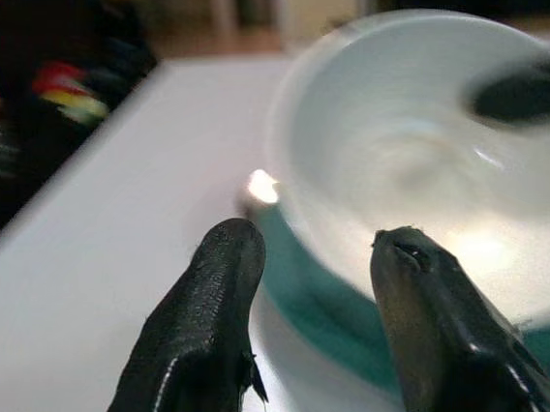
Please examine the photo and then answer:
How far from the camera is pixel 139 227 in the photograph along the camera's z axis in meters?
0.30

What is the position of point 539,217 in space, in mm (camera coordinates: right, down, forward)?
(131, 6, 193)

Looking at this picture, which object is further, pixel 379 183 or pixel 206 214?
pixel 206 214

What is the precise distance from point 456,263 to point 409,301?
0.038 ft

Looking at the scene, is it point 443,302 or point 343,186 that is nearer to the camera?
point 443,302

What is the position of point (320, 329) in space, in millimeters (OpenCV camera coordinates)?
(22, 61, 195)

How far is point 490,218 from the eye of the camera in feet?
0.67

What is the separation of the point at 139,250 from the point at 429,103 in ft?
0.69

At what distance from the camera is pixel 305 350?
0.631 ft

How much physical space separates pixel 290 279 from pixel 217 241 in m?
0.13

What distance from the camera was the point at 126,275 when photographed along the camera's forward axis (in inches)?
10.41

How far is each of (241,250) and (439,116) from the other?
17.1 cm

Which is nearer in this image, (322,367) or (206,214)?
(322,367)

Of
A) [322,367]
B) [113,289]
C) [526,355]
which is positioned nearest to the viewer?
[526,355]

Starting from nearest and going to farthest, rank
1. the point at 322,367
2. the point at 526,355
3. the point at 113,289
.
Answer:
the point at 526,355 → the point at 322,367 → the point at 113,289

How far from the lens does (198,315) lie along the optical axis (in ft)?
0.21

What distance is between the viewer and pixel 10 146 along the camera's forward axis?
0.94 meters

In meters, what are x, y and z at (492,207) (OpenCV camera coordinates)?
(0.114, 0.001, 0.205)

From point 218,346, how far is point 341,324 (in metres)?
0.15

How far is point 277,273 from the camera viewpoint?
20.9 cm

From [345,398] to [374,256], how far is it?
0.333 feet

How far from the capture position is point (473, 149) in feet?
0.70

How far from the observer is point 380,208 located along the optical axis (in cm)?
20.8
